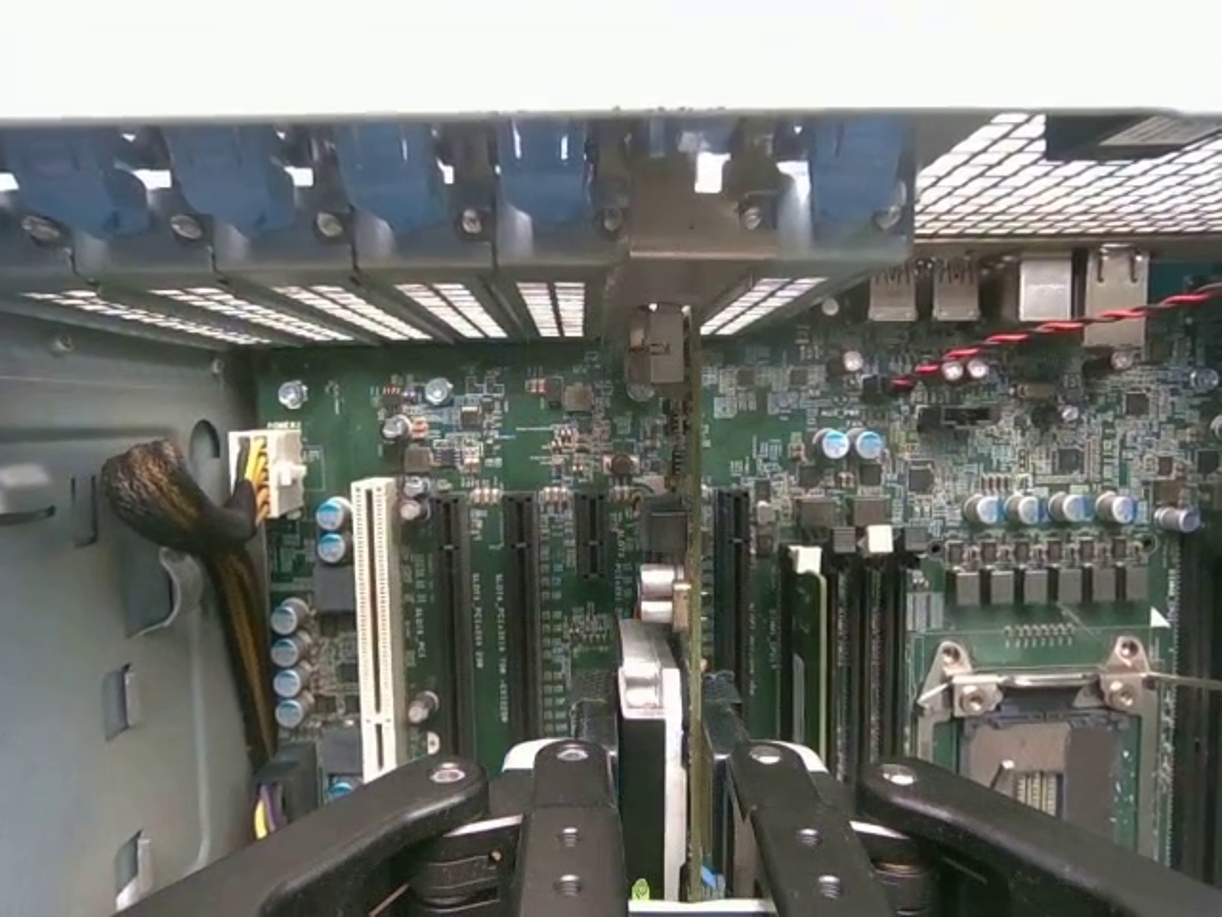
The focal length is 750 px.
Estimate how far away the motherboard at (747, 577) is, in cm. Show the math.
Actual size ≈ 27.5 cm
Endpoints: (270, 570), (1179, 585)
Size in the image = √((1179 - 270)² + (585 - 570)²) = 909 px
Distance from the camera = focal length × actual size / size in the image = 750 × 27.5 / 909 = 22.7 cm
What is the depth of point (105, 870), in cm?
15.6
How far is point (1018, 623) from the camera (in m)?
0.23
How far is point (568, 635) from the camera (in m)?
0.22
